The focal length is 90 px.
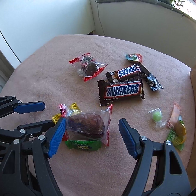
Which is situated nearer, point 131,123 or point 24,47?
point 131,123

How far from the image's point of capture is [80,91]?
170mm

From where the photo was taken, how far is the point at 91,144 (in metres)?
0.107

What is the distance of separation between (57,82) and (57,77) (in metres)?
0.019

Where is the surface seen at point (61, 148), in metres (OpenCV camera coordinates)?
(-0.055, 0.078, 0.120)

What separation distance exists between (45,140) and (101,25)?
77.8 centimetres

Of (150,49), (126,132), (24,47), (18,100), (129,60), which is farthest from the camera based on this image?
(24,47)

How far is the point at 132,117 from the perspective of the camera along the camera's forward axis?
13.6 cm

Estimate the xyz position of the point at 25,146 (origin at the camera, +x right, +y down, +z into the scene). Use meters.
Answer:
(-0.065, 0.046, 0.057)

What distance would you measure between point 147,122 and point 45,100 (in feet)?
0.621

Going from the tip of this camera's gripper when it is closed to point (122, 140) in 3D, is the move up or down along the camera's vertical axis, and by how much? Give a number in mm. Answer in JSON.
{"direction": "down", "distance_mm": 29}

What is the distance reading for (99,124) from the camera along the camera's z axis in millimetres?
106

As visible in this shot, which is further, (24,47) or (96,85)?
(24,47)

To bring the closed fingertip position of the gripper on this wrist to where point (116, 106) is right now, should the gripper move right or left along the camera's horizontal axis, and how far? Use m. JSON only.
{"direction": "right", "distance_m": 0.038}

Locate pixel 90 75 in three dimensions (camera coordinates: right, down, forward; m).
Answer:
(-0.013, -0.039, 0.162)

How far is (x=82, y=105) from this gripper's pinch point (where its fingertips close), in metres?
0.036

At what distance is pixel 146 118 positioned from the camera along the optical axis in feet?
0.431

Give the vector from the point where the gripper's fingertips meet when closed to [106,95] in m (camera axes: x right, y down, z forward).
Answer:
(0.021, -0.037, 0.015)

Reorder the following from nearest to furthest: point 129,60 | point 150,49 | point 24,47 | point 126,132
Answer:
1. point 126,132
2. point 129,60
3. point 150,49
4. point 24,47

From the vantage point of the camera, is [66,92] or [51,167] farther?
[66,92]

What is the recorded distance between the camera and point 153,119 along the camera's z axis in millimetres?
126

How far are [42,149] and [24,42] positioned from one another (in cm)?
43.4

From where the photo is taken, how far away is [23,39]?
239 mm

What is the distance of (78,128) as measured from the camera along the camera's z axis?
0.359ft

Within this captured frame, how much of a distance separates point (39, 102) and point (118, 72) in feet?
0.498

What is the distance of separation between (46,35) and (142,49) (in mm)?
434

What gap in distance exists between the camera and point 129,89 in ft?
0.447
